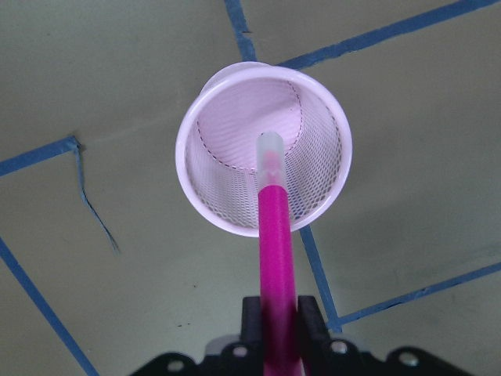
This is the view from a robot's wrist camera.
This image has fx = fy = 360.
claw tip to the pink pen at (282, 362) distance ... 2.3 cm
